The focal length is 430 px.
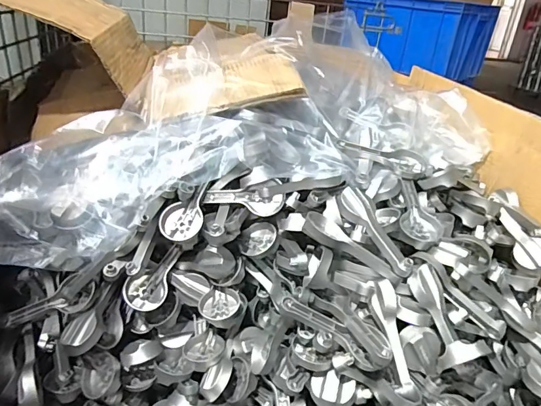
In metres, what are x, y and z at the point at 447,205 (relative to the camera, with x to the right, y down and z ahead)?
(0.267, 0.004, 0.653)

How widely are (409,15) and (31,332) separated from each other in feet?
5.296

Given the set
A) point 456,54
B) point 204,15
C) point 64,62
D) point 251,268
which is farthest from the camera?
point 456,54

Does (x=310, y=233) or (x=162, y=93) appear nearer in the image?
(x=310, y=233)

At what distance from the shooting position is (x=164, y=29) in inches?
39.72

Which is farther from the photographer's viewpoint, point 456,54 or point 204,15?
point 456,54

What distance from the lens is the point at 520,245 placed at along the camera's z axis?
2.095 feet

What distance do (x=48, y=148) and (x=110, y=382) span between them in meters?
0.313

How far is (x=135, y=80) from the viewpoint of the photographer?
681mm

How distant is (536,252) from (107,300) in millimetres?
619

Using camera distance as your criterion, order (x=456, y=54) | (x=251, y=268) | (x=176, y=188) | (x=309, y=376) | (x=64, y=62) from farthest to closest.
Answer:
(x=456, y=54)
(x=64, y=62)
(x=251, y=268)
(x=176, y=188)
(x=309, y=376)

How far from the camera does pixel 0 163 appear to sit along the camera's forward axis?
0.506 m

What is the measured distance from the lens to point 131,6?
976 mm

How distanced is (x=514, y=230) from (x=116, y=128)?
0.608 meters

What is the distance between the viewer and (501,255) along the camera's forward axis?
26.96 inches

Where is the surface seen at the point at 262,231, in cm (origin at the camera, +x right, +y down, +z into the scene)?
(-1.1, 4.1, 62.9)

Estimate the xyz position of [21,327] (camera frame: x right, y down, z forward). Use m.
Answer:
(-0.357, 0.178, 0.619)

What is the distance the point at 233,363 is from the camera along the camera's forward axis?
609mm

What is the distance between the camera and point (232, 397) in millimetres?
590

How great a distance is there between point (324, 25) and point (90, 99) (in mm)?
623

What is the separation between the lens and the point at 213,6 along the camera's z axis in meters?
1.016

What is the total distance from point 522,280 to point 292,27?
763mm

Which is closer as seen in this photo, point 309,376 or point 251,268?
point 309,376
